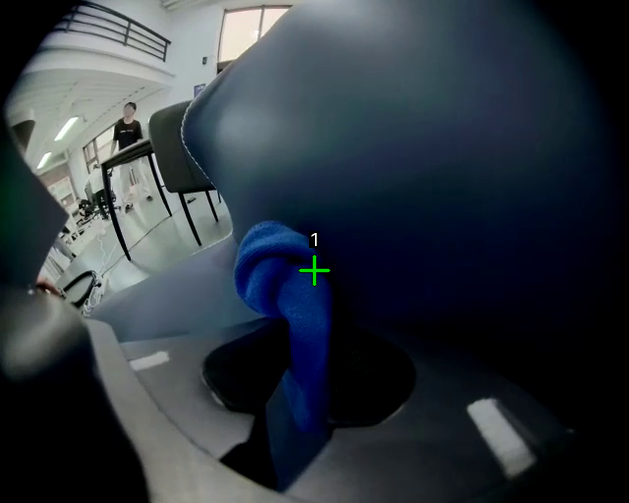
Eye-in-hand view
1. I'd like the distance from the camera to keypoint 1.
Approximately 93 millimeters.
